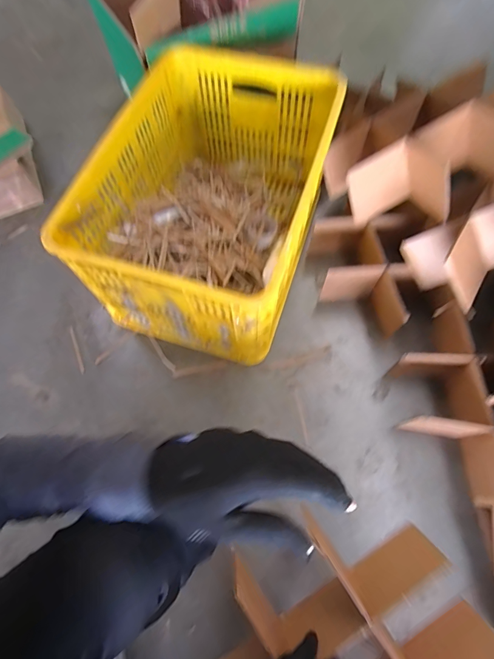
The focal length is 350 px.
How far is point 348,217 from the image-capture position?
0.792 m

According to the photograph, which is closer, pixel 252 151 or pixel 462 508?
pixel 462 508

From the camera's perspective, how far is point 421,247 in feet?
2.374

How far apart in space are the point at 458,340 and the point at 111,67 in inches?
55.07

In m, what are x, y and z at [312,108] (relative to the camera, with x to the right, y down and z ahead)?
(0.153, -0.512, 0.816)

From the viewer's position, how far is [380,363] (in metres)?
0.832

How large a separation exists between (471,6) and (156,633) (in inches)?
97.00

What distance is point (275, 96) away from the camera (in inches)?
32.71

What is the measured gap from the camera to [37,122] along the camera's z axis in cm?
125.6

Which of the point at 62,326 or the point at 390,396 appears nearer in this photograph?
the point at 390,396

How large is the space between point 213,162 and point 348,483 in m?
0.918

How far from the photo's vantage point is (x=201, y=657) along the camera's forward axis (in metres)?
0.609

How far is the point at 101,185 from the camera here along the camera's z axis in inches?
27.25

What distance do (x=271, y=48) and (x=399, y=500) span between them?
1.128 metres

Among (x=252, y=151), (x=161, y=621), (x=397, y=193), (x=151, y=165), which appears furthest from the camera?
(x=252, y=151)

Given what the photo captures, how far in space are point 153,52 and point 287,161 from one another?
1.317 ft

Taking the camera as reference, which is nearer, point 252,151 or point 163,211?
point 163,211

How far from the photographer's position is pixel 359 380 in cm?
79.7

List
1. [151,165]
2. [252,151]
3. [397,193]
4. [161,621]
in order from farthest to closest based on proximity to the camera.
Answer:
[252,151] > [151,165] > [397,193] > [161,621]

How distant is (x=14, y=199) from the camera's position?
97.2 cm

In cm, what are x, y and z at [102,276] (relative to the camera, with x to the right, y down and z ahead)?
(-26.9, -9.9, 65.2)

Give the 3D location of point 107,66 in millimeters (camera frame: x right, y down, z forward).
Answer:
(-493, -927, 1239)

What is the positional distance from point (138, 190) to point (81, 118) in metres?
0.711
